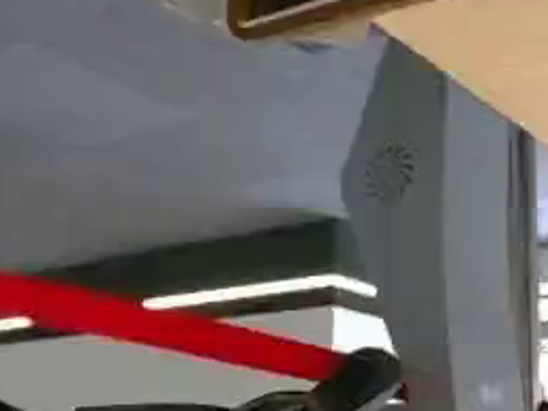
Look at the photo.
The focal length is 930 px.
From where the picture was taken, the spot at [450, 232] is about 1.37 m away.
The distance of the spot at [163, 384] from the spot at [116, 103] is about 1.56 m.
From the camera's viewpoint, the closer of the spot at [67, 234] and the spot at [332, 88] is the spot at [332, 88].
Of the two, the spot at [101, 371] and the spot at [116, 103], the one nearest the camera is the spot at [116, 103].
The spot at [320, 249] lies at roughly 3.66 m from the camera.
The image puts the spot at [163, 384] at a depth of 3.91 m.
